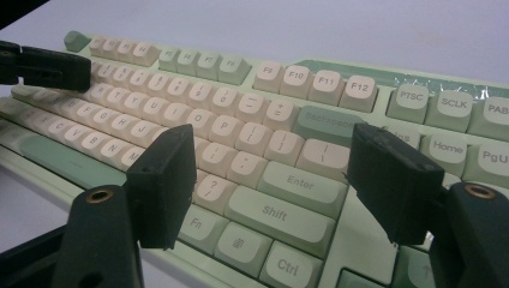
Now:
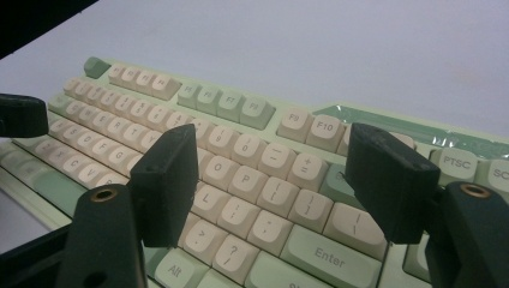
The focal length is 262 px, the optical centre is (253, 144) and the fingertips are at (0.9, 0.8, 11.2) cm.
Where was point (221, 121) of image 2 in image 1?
[201, 81]
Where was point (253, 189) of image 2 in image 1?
[231, 133]
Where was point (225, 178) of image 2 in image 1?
[205, 126]
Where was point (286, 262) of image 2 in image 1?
[262, 192]
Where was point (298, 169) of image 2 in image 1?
[272, 113]
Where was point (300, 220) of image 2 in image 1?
[274, 156]
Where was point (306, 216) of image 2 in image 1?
[280, 151]
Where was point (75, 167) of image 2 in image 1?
[60, 129]
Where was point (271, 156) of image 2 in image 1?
[247, 104]
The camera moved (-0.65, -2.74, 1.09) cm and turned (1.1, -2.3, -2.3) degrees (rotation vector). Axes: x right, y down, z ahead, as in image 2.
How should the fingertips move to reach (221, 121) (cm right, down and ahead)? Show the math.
In image 1: (201, 81)
Lens distortion: small
Without the rotation = (201, 81) rotated by (-1.1, 2.3, 2.3) degrees = (214, 85)
Parallax in y = 85 - 121 = -36 px
Pixels from centre = 85 - 144 = -59 px
Depth = (focal length * move down - pixels from centre * move ahead) / parallax = (262 * (-2.74) - (-59) * 1.09) / (-36) = (-717.88 - (-64.31)) / (-36) = -653.57 / (-36) = 18.2 cm
Right of the camera = (x - centre x) * depth / focal length = (221 - 253) * 18.2 / 262 = -2.2 cm
Down from the camera = (y - centre y) * depth / focal length = (121 - 144) * 18.2 / 262 = -1.6 cm
Offset = (right, down, depth) - fingertips = (-2.2, -1.6, 18.2) - (0.9, 0.8, 11.2) = (-3.1, -2.4, 7.0) cm
Would closing now pinch that exact spot? no
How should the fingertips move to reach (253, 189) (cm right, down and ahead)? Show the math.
In image 1: (231, 133)
Lens distortion: small
Without the rotation = (231, 133) rotated by (-1.1, 2.3, 2.3) degrees = (242, 137)
Parallax in y = 137 - 189 = -52 px
Pixels from centre = 137 - 144 = -7 px
Depth = (focal length * move down - pixels from centre * move ahead) / parallax = (262 * (-2.74) - (-7) * 1.09) / (-52) = (-717.88 - (-7.63)) / (-52) = -710.25 / (-52) = 13.7 cm
Right of the camera = (x - centre x) * depth / focal length = (253 - 253) * 13.7 / 262 = 0.0 cm
Down from the camera = (y - centre y) * depth / focal length = (189 - 144) * 13.7 / 262 = 2.4 cm
Offset = (right, down, depth) - fingertips = (0.0, 2.4, 13.7) - (0.9, 0.8, 11.2) = (-0.9, 1.6, 2.5) cm
Would closing now pinch that exact spot? no
